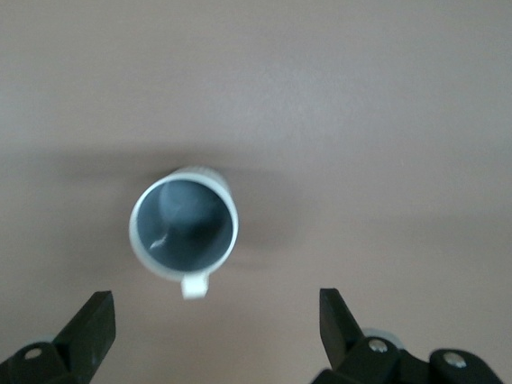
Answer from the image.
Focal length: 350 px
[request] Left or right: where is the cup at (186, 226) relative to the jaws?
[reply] left
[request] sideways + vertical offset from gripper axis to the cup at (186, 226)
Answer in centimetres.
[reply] left 4.3; down 2.2
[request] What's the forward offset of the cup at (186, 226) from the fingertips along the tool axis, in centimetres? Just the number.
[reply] 19.4
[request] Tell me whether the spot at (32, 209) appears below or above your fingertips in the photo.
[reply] above
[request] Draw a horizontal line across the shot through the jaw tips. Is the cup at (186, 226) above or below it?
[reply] above
